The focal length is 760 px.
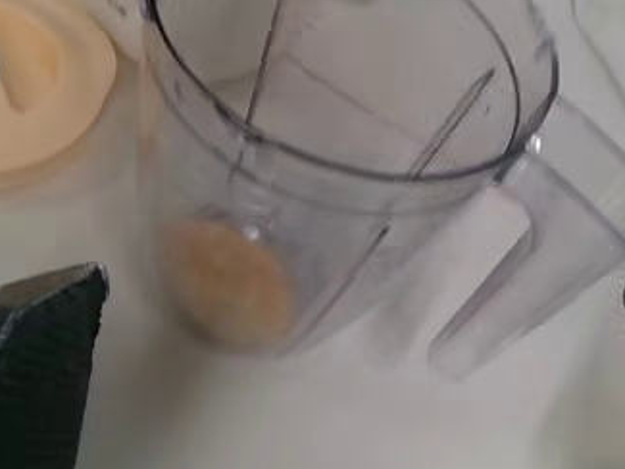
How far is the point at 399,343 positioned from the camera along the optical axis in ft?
1.22

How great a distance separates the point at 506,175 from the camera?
0.22 m

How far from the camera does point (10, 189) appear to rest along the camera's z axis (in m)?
0.36

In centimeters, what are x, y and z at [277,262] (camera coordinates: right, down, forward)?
(-1.2, 0.9, 25.4)

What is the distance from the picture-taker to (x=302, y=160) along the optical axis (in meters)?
0.19

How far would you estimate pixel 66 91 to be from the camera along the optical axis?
0.38 m

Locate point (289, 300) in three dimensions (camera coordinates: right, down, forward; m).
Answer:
(-0.009, 0.025, 0.284)

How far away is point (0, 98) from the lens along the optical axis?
1.170 ft

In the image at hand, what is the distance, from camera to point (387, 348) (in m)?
0.37

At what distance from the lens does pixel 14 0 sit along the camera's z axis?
403 millimetres

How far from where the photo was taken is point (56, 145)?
36.1 centimetres
